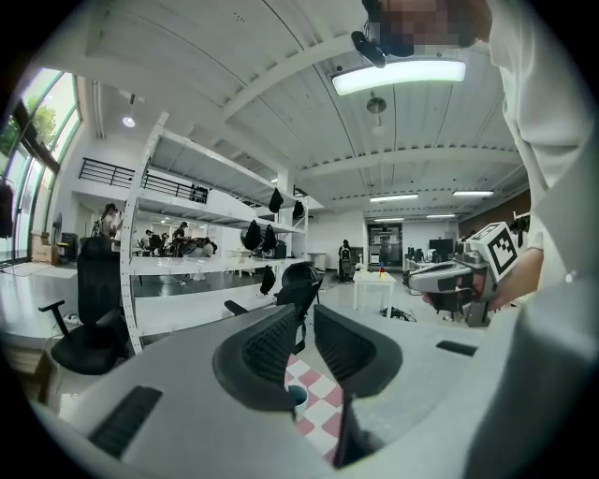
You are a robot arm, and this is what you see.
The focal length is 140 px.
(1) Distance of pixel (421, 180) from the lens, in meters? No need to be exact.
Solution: 2.66 meters
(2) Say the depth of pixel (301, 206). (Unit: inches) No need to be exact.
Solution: 70 inches
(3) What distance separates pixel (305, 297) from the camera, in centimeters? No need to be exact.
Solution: 99 centimeters
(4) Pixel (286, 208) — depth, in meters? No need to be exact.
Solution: 2.24 meters
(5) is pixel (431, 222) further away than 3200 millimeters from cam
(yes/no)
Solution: yes
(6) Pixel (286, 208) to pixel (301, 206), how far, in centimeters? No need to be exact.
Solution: 52 centimeters
